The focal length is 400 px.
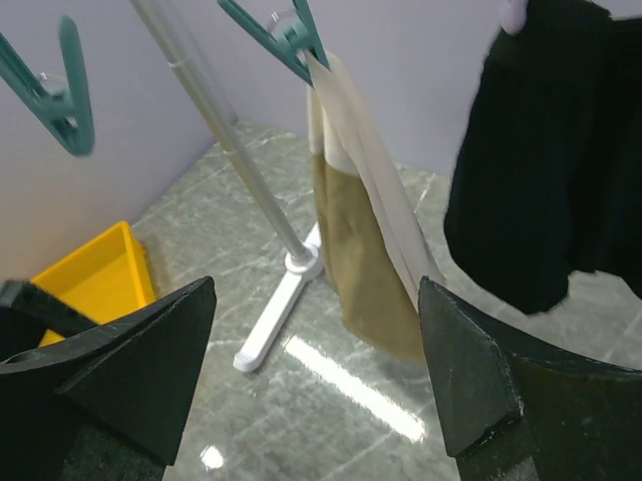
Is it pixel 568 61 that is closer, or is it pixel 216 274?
pixel 568 61

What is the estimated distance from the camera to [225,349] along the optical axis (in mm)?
596

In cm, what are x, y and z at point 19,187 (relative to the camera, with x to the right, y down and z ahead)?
(-55.5, -9.1, 69.9)

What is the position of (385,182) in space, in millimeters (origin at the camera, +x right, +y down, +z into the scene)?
(30, -29, 207)

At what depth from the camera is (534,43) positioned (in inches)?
7.36

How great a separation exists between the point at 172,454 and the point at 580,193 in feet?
0.92

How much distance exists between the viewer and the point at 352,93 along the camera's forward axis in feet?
0.60

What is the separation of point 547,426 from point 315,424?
47.7cm

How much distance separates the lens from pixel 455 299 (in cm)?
11.8

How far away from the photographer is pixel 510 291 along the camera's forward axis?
1.038 feet

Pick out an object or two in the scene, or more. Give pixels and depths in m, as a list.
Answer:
- teal clip [292, 34]: 0.162 m

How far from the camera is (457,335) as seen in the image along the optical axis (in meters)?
0.10

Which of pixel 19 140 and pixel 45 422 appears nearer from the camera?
pixel 45 422

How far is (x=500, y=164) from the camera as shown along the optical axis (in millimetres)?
241

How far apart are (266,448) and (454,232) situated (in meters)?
0.37

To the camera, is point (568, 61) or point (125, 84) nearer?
point (568, 61)

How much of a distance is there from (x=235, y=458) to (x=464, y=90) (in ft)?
1.83

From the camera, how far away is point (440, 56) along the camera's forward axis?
49.5cm
